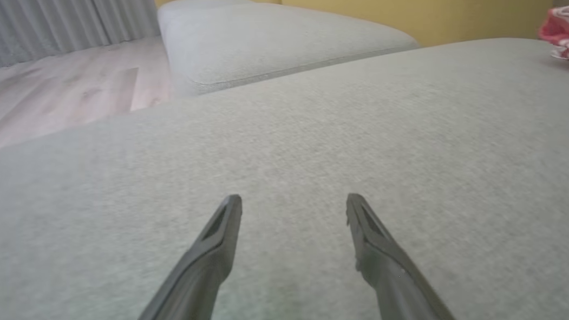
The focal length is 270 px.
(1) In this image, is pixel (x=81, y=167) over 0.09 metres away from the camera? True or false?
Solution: true
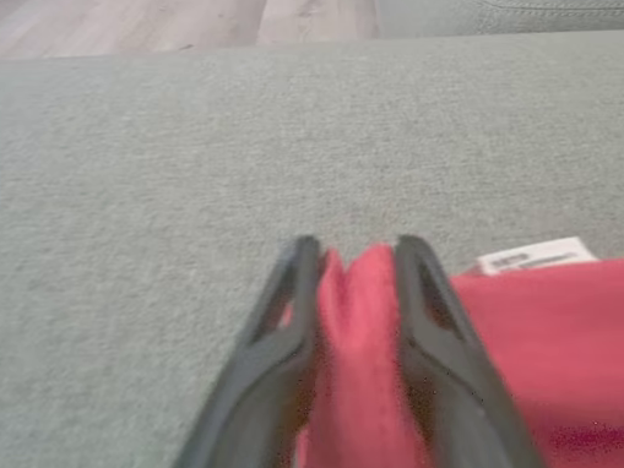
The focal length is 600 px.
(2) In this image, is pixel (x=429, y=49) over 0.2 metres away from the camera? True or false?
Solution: true
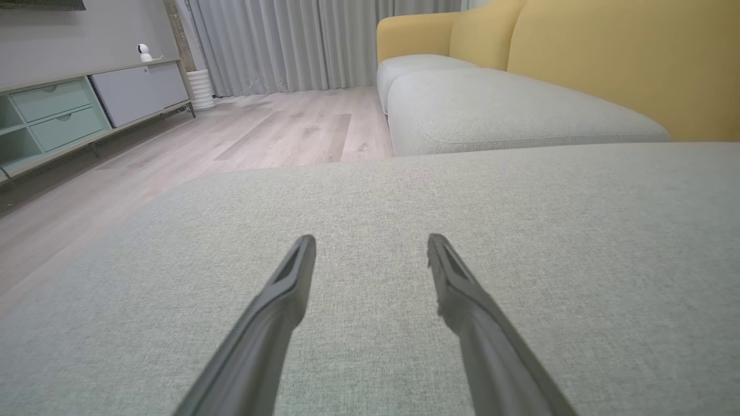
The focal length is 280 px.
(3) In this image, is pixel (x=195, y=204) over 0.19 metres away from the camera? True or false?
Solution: true
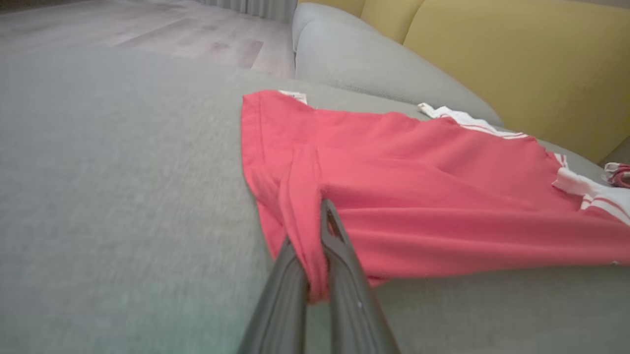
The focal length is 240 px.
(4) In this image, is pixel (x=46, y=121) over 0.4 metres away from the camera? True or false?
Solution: false
